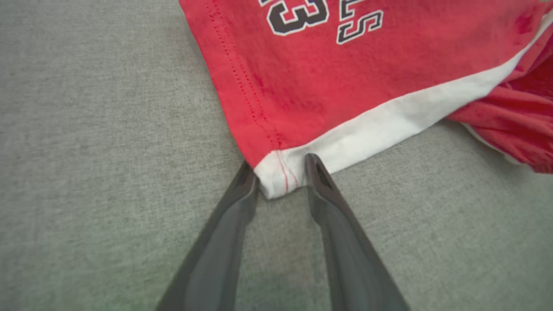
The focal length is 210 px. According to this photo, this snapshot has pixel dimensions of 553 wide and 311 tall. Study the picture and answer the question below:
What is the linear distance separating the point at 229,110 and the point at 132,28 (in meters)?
0.093

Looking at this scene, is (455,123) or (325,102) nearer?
(325,102)

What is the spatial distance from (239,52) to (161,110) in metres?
0.051

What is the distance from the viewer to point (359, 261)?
5.7cm

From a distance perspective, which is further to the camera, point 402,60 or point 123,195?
point 402,60

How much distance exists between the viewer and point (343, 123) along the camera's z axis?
116 millimetres

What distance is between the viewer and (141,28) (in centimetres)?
13.5

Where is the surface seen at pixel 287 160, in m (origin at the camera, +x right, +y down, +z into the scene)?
(0.006, 0.006, 0.100)

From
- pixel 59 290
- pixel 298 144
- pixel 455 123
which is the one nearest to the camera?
pixel 59 290

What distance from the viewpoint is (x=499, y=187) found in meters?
0.129

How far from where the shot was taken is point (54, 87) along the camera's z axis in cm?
9.8

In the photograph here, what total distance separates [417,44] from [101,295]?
0.173 metres

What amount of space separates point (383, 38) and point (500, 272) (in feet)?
0.445

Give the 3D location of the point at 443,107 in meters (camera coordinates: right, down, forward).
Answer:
(0.098, -0.024, 0.120)

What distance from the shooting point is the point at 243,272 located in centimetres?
7.6

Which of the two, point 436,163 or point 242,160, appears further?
point 436,163

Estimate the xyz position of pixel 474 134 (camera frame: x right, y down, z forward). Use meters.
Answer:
(0.135, -0.009, 0.138)

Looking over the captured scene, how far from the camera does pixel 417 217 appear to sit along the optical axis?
104 mm

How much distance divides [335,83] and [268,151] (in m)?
0.055

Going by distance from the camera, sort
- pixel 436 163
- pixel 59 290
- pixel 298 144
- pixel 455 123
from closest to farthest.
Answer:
pixel 59 290, pixel 298 144, pixel 436 163, pixel 455 123

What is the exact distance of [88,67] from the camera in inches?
4.27

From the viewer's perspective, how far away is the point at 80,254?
6.8cm
